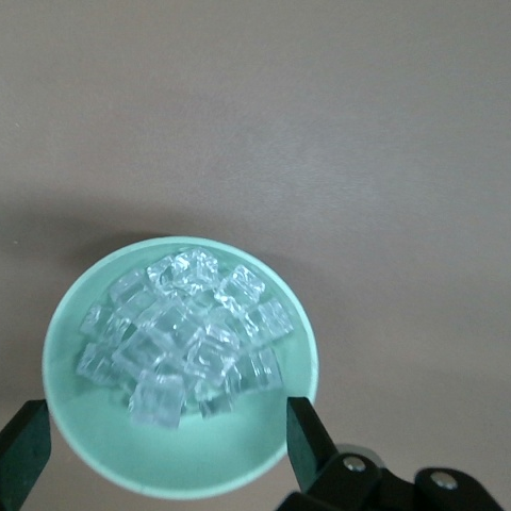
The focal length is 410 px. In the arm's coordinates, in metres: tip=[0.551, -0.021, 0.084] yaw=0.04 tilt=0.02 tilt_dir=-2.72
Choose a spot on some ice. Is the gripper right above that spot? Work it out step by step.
Ice: pixel (183, 338)
Going straight down, the gripper lands at: (176, 355)
Error right in the image ≈ 0.003 m
Error up in the image ≈ 0.010 m
Image right, in the arm's axes = (cos(yaw), sin(yaw)) = (cos(0.04), sin(0.04)) = (0.999, 0.040)
Image up, in the arm's axes = (-sin(yaw), cos(yaw)) = (-0.040, 0.999)
Move = error right × image right + error up × image up = 0.003 × (0.999, 0.040) + 0.010 × (-0.040, 0.999) = (0.003, 0.010) m
Target = tip + move = (0.551, -0.021) + (0.003, 0.010) = (0.554, -0.011) m
Length of the move = √(0.003² + 0.010²) = 0.010 m
Lined up (within 0.02 m)? 0.010 < 0.02, so yes
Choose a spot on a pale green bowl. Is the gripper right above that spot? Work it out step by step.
Pale green bowl: pixel (96, 426)
Going straight down, the gripper lands at: (176, 355)
Error right in the image ≈ -0.042 m
Error up in the image ≈ -0.036 m
Image right, in the arm's axes = (cos(yaw), sin(yaw)) = (cos(0.04), sin(0.04)) = (0.999, 0.040)
Image up, in the arm's axes = (-sin(yaw), cos(yaw)) = (-0.040, 0.999)
Move = error right × image right + error up × image up = -0.042 × (0.999, 0.040) + (-0.036) × (-0.040, 0.999) = (-0.041, -0.038) m
Target = tip + move = (0.551, -0.021) + (-0.041, -0.038) = (0.510, -0.059) m
Length of the move = √((-0.041)² + (-0.038)²) = 0.056 m
Lined up (within 0.02 m)? 0.056 ≥ 0.02, so no
